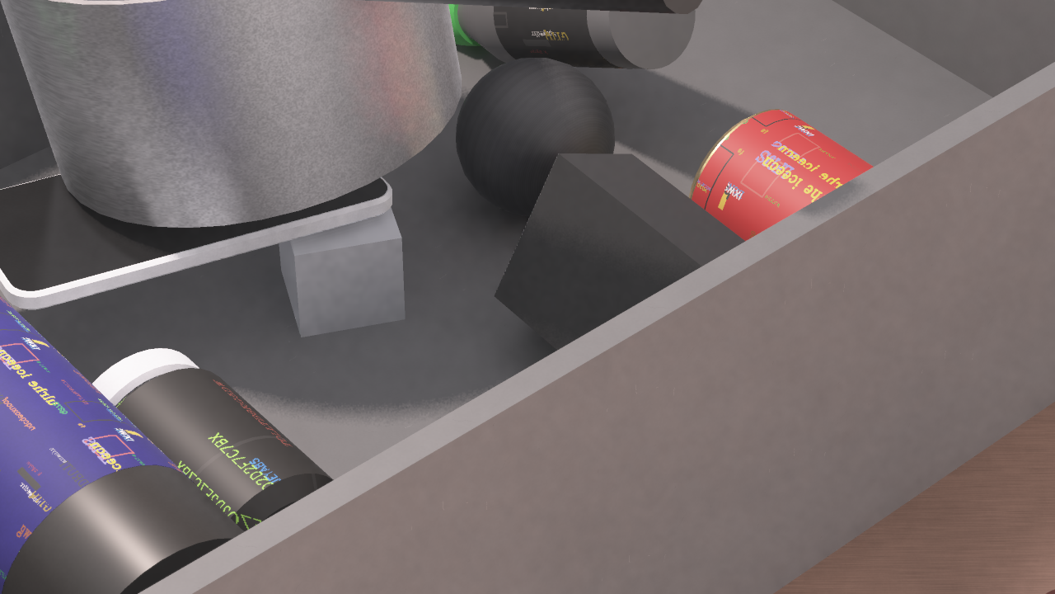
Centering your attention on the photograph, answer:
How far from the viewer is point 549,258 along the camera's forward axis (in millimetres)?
952

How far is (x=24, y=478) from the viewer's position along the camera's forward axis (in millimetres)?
756

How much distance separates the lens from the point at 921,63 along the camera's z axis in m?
1.13

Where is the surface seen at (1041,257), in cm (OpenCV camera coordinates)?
(18.6, -1.4, 89.7)

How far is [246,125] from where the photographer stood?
0.90 m

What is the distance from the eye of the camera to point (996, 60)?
110.0 centimetres

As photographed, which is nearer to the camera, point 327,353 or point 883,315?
point 883,315

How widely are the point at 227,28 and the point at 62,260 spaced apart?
119mm

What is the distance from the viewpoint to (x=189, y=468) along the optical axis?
85.2 centimetres

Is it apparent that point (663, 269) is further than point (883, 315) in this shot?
Yes

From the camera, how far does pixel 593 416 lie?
75.2 centimetres

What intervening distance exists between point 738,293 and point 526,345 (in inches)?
8.95

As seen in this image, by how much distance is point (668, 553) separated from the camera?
82.6 cm

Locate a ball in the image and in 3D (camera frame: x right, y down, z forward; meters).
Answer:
[528, 128], at (0.001, -0.068, 1.002)

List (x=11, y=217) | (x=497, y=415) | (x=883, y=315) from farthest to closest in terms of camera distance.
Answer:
(x=11, y=217) > (x=883, y=315) > (x=497, y=415)

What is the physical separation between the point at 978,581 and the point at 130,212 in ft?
1.13

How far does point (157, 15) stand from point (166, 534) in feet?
0.73

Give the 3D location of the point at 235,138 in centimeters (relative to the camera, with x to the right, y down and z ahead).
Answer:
(-10.7, -5.8, 90.4)
